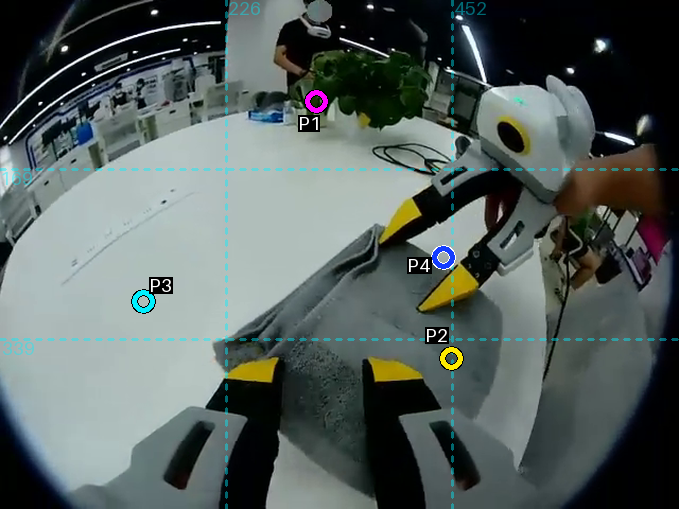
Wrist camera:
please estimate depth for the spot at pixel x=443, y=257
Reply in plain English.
That's 0.269 metres.

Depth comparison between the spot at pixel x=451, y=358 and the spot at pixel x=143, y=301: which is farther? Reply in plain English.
The spot at pixel x=143, y=301 is further.

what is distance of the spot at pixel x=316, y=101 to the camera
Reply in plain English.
It's 0.480 metres away.

